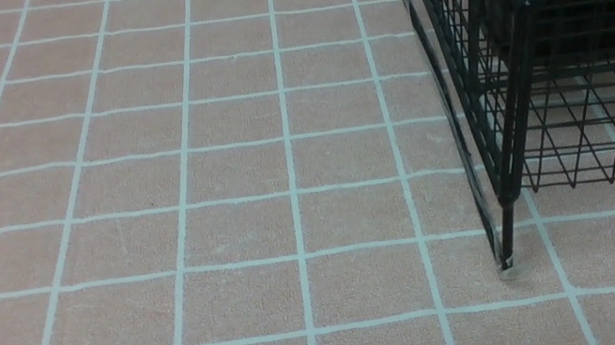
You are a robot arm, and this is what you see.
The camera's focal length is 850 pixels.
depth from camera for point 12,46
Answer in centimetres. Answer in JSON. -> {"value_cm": 48.9}
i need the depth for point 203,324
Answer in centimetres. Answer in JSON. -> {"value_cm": 31.7}
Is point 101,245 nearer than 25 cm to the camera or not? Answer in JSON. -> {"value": false}
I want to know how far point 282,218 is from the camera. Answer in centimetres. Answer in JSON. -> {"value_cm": 36.0}
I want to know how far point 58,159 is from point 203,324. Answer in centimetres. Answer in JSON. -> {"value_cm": 13.2}
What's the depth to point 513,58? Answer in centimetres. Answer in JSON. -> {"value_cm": 26.0}
